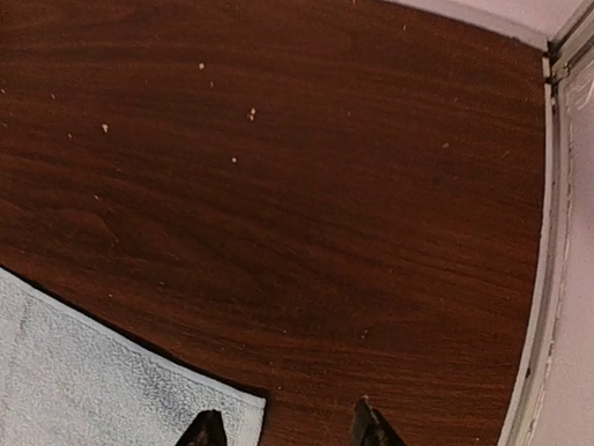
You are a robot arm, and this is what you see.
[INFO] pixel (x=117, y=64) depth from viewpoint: 0.276 meters
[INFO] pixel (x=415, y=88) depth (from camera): 0.265 meters
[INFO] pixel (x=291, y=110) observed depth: 0.262 meters
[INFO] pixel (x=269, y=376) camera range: 0.227 meters
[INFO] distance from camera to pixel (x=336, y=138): 0.257 meters
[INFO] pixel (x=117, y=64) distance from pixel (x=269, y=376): 0.261 meters
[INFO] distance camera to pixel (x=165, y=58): 0.275 meters
